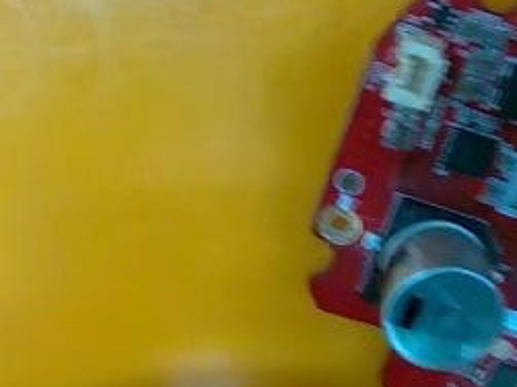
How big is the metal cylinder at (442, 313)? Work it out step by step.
Physical size ≈ 2.1 cm
Endpoints: (442, 221), (442, 369)
Apparent size = 369 − 221 = 148 px
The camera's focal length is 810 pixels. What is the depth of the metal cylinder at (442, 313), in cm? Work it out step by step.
Distance = focal length × physical size ÷ apparent size = 810 × 2.1 ÷ 148 = 11.5 cm
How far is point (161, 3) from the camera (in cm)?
11.3
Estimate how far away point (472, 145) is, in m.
0.112
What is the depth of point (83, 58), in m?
0.115
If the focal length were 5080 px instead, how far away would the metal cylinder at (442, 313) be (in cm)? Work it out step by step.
Distance = focal length × physical size ÷ apparent size = 5080 × 2.1 ÷ 148 = 72.1 cm
